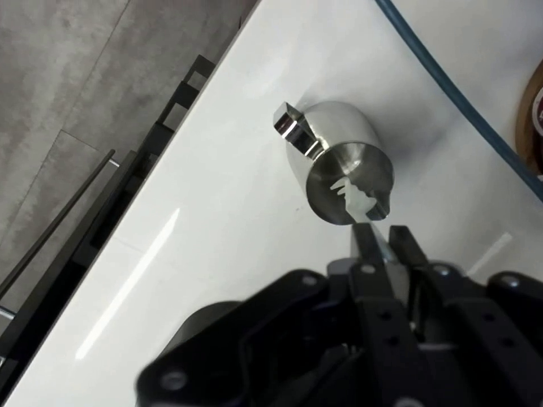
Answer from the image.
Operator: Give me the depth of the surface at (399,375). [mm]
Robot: 75 millimeters.
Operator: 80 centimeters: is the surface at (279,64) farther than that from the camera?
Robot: No.
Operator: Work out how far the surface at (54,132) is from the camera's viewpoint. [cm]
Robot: 123.4 centimeters.
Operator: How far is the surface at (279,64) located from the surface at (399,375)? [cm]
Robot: 30.0 centimeters.
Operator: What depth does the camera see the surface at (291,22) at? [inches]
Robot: 12.7 inches.
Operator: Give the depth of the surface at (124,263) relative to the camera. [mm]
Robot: 418 millimeters.
